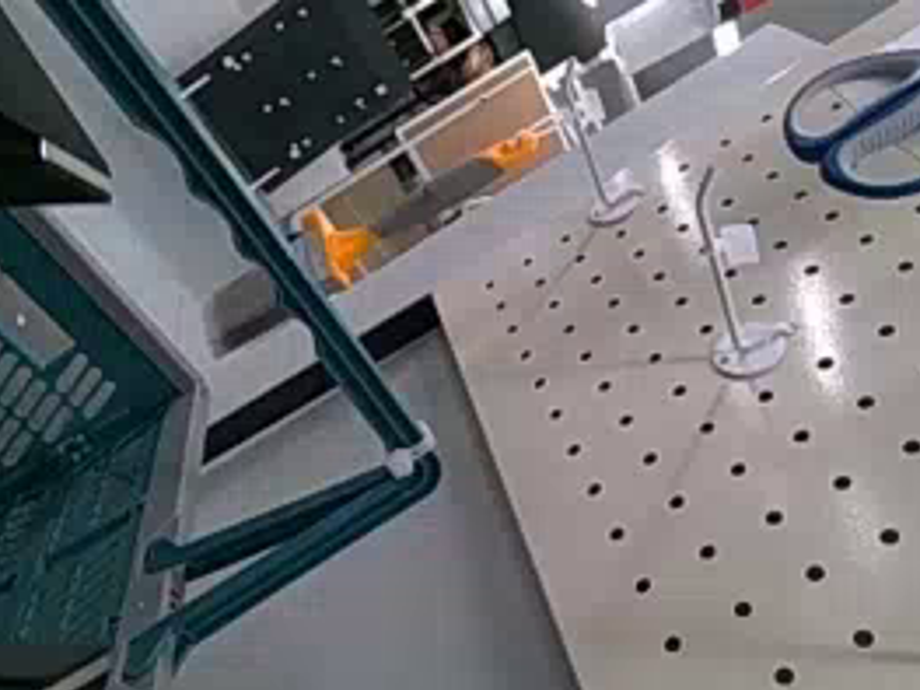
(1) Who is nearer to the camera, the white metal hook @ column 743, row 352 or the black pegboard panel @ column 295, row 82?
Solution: the white metal hook
